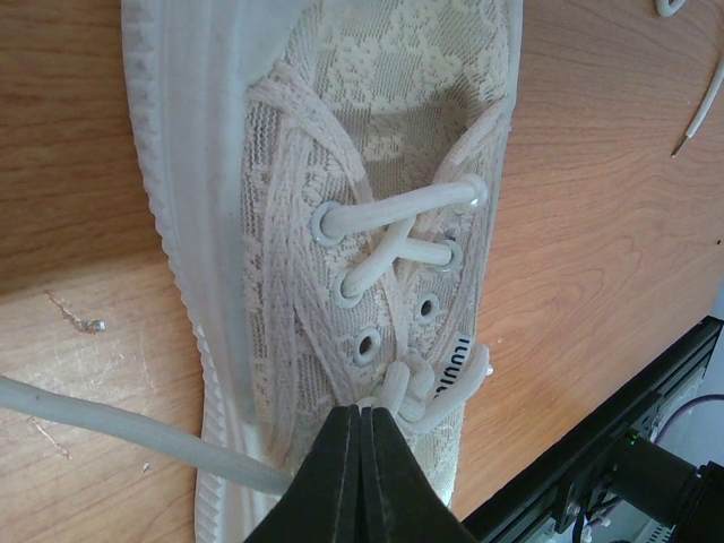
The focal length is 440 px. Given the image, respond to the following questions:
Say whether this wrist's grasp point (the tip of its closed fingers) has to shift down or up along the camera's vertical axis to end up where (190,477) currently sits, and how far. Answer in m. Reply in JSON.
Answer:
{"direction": "down", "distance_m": 0.033}

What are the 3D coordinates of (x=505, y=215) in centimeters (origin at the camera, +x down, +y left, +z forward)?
(-2.8, -7.0, 21.0)

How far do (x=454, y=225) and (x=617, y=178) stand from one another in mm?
212

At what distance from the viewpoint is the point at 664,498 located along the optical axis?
388 millimetres

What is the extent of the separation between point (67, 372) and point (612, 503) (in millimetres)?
517

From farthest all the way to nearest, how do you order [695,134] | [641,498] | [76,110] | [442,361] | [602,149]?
[641,498] > [695,134] > [602,149] > [442,361] > [76,110]

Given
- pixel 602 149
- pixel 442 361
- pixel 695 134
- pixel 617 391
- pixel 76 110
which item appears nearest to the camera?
pixel 76 110

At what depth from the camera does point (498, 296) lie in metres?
0.23

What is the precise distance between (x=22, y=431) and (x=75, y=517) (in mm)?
34

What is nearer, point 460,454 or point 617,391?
point 460,454

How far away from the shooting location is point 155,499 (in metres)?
0.14

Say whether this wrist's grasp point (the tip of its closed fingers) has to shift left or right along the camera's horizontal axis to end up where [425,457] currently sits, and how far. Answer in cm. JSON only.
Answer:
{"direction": "right", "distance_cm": 2.0}

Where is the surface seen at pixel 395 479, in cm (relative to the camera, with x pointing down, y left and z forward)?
(3.0, -0.5, 6.4)

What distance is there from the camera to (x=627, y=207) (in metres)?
0.30

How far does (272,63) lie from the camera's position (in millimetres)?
74

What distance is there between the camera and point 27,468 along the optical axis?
0.11 metres

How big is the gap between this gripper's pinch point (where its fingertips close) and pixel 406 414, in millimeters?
21

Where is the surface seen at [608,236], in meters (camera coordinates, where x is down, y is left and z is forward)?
(-0.024, -0.166, 0.291)

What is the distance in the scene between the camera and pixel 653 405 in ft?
1.55

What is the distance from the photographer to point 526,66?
18.7 centimetres

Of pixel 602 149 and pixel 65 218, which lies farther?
pixel 602 149

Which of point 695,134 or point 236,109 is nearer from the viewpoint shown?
point 236,109

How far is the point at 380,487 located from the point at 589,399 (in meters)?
0.37

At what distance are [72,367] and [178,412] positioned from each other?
34 mm

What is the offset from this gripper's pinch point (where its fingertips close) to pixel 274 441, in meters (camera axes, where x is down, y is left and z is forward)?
(0.003, 0.019, 0.003)

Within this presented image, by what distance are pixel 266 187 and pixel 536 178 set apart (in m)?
0.18

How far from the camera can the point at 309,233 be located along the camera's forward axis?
0.09 m
